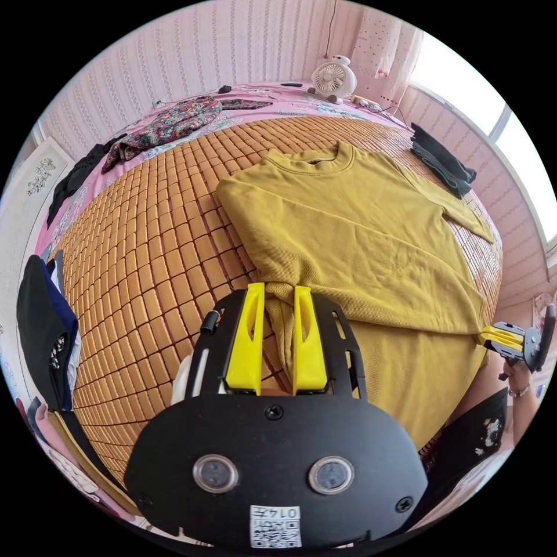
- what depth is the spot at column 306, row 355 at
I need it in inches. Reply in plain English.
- Maybe 2.8 inches.
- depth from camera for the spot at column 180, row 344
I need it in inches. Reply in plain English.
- Estimated at 5.6 inches.
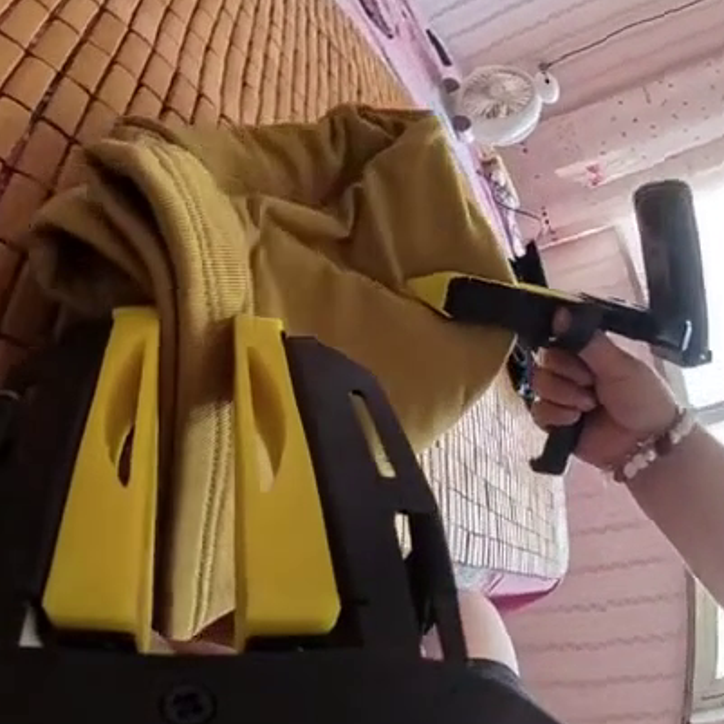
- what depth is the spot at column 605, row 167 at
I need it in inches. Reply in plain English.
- Maybe 71.4 inches.
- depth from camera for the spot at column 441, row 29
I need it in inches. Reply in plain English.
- Estimated at 64.9 inches.
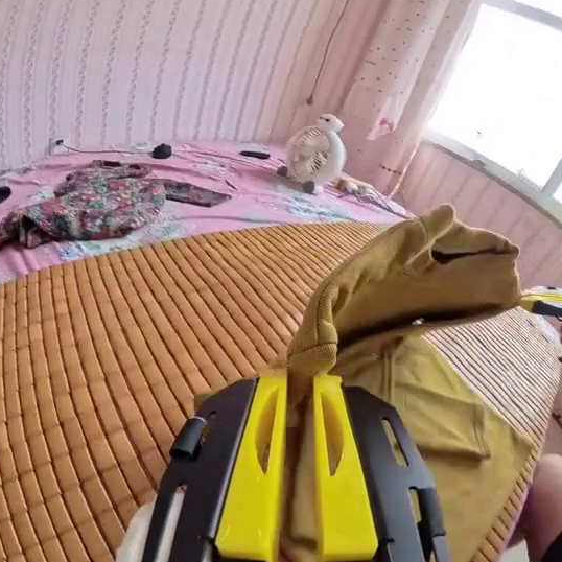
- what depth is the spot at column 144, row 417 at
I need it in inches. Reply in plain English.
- Maybe 10.3 inches.
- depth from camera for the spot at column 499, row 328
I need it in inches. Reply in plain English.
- Estimated at 24.2 inches.
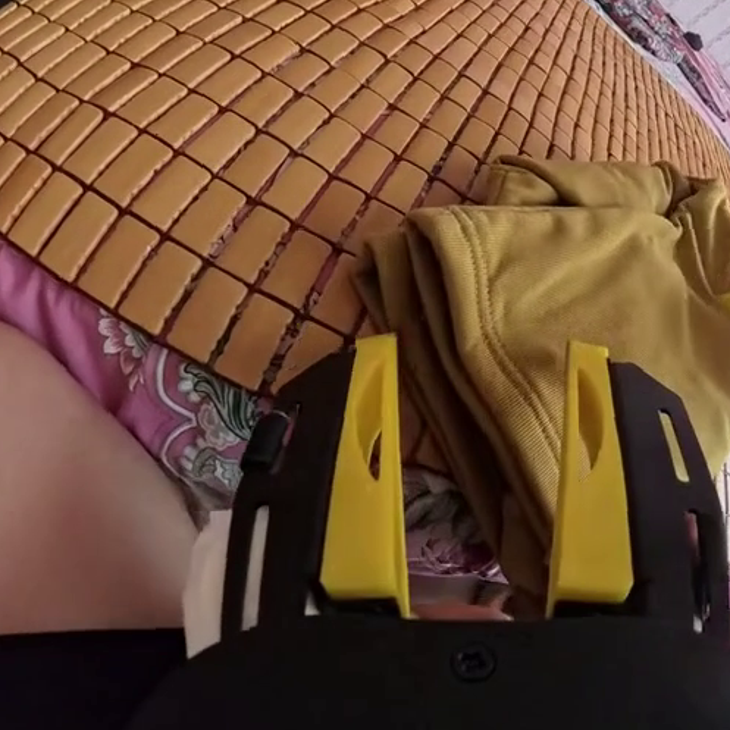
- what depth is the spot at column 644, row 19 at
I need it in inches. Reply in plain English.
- Maybe 18.4 inches.
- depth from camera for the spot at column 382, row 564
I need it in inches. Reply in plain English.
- Estimated at 2.6 inches.
